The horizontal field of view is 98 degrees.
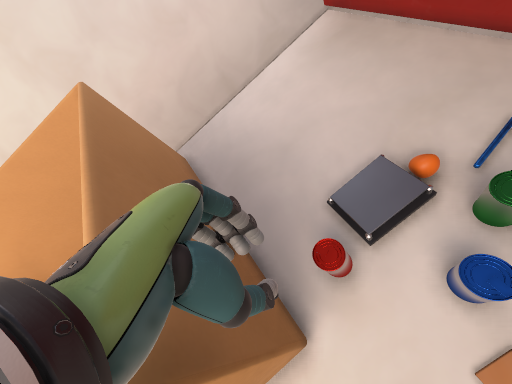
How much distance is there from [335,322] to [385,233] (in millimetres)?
209

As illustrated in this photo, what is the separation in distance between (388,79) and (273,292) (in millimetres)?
718

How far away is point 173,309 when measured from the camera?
0.764 feet

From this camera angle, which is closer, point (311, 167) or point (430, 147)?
point (430, 147)

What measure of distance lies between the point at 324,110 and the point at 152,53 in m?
1.73

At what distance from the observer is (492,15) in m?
0.53

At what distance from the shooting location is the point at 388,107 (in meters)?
0.59

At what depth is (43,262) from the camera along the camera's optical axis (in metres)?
0.87

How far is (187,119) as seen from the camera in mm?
2252

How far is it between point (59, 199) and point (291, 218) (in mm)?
805

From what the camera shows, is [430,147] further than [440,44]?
No

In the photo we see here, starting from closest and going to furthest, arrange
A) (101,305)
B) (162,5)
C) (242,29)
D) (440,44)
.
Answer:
(101,305) < (440,44) < (162,5) < (242,29)

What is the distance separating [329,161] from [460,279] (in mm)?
372

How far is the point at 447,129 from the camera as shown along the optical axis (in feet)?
1.64

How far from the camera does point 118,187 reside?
33.7 cm

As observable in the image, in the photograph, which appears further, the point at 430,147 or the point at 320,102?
the point at 320,102

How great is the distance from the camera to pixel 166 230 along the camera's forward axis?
0.307ft

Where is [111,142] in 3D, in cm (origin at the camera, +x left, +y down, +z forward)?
(29.6, -10.2, 45.2)

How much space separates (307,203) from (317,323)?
10.85 inches

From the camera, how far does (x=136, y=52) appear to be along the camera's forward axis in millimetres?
1727

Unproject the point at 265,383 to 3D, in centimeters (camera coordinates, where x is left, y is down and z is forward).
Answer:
(-1.9, 39.1, 45.0)

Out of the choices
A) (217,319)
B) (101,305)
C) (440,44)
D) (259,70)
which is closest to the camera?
(101,305)

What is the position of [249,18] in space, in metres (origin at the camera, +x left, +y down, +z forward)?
(0.057, -1.524, 1.937)
